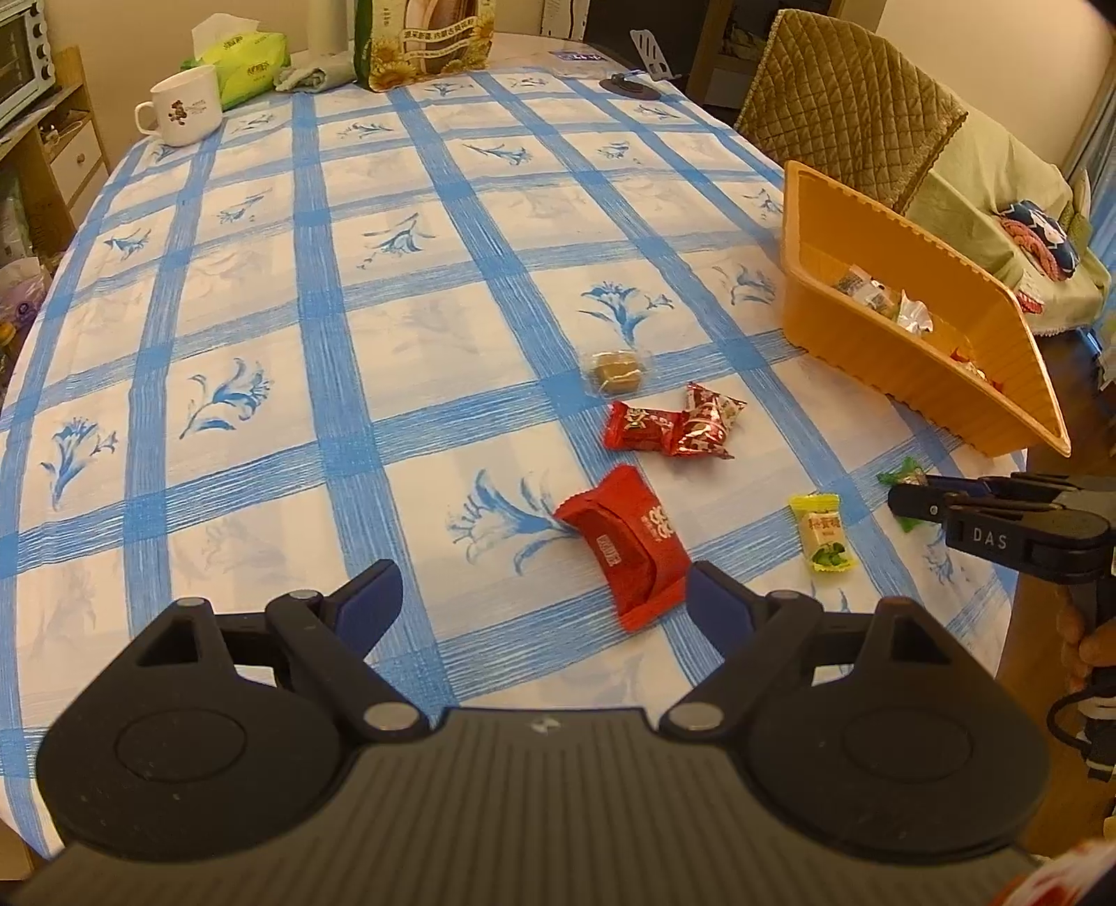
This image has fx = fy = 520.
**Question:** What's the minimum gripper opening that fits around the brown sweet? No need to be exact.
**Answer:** 3 centimetres

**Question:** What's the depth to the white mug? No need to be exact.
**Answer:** 39 centimetres

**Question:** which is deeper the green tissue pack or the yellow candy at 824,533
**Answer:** the green tissue pack

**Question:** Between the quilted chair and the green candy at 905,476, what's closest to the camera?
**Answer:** the green candy

